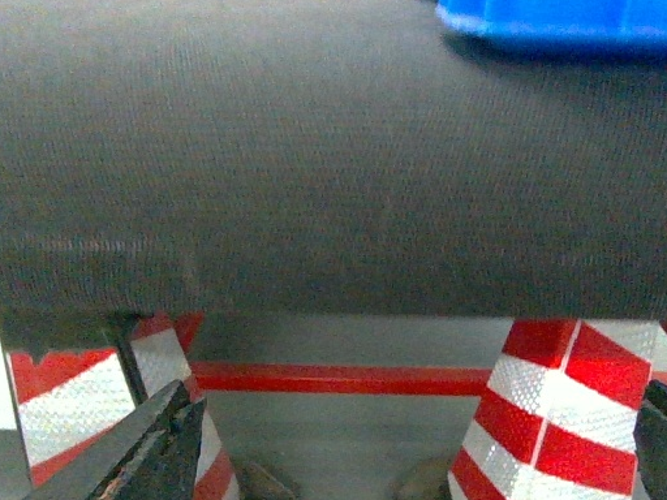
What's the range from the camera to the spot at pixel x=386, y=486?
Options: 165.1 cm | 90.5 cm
90.5 cm
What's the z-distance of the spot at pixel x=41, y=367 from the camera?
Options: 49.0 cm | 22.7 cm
49.0 cm
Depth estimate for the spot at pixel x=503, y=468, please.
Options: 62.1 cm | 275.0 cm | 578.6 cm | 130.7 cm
62.1 cm
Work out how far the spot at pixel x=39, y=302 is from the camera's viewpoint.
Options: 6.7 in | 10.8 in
6.7 in
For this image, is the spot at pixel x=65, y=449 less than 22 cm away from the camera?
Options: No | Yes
No
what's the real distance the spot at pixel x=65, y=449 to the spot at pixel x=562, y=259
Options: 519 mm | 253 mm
519 mm
